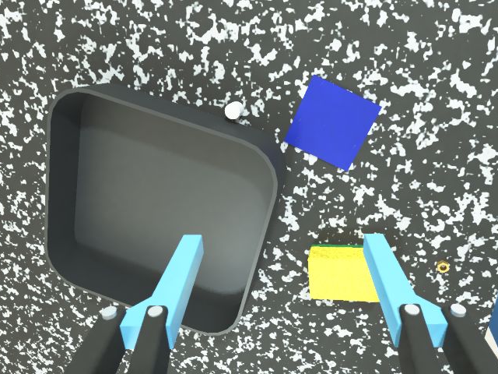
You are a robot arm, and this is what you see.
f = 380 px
**Question:** How far left or right should I steer the arm to line up with the bin at [157, 198]?
A: right: 17.2 cm
B: left: 17.2 cm
**Answer:** B

**Question:** How far forward along the tool axis does the point at [247, 111] sit relative to the gripper's fingertips?
A: 47.6 cm
B: 72.9 cm
C: 31.2 cm
D: 20.4 cm
**Answer:** C

**Question:** Lateral offset, tool tip to the cap at [234, 110]?
A: right: 5.6 cm
B: left: 5.6 cm
**Answer:** B

**Question:** What three-part shift, in the hand's frame, reaches the sponge at [340, 273]?
A: left: 7.2 cm, up: 20.1 cm, forward: 23.6 cm
B: right: 7.2 cm, up: 20.1 cm, forward: 23.6 cm
C: left: 7.2 cm, down: 20.1 cm, forward: 23.6 cm
D: right: 7.2 cm, down: 20.1 cm, forward: 23.6 cm
**Answer:** D

**Question:** sideways + vertical offset from gripper axis to the nut at [444, 268]
A: left: 20.6 cm, down: 20.0 cm
B: right: 20.6 cm, down: 20.0 cm
C: right: 20.6 cm, up: 20.0 cm
D: left: 20.6 cm, up: 20.0 cm
**Answer:** B

